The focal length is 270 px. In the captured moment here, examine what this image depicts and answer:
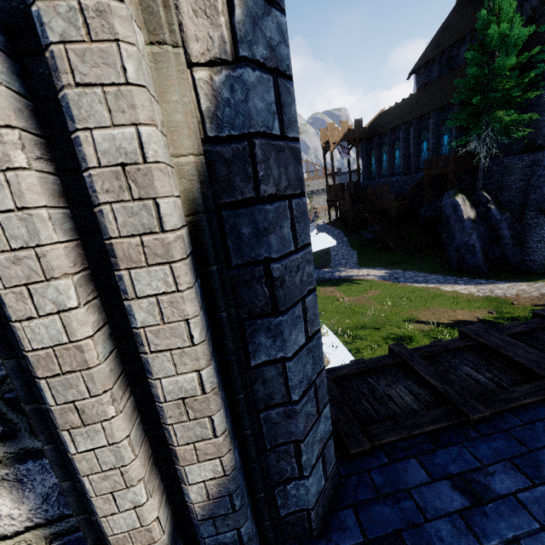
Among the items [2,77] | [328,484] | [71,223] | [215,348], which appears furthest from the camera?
[328,484]

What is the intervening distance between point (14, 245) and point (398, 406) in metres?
2.80

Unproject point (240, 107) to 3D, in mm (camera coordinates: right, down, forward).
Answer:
(-118, -608, 1005)

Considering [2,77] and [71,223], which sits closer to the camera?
[2,77]

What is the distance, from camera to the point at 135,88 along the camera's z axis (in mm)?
713

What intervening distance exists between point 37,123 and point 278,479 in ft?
6.03

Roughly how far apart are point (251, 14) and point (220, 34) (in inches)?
5.7

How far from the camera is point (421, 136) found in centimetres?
3041

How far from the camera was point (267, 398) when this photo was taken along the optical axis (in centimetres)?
133

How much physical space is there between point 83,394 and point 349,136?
4306 cm

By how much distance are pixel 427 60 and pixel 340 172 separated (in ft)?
140

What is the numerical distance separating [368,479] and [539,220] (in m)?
25.4

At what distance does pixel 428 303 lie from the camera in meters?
17.4

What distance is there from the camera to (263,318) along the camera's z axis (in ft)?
4.02

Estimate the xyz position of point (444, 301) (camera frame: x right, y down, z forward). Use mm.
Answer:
(10926, 1861, 17266)

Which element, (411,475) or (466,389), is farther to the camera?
(466,389)

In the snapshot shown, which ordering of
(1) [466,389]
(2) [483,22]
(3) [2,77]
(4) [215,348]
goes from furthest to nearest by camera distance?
(2) [483,22], (1) [466,389], (4) [215,348], (3) [2,77]

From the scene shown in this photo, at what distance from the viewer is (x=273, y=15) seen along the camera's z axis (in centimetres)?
108

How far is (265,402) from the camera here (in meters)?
1.33

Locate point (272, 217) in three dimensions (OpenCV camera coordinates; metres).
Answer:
(0.00, -0.23, 1.12)

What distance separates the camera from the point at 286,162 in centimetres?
119

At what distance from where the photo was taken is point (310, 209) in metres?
76.2
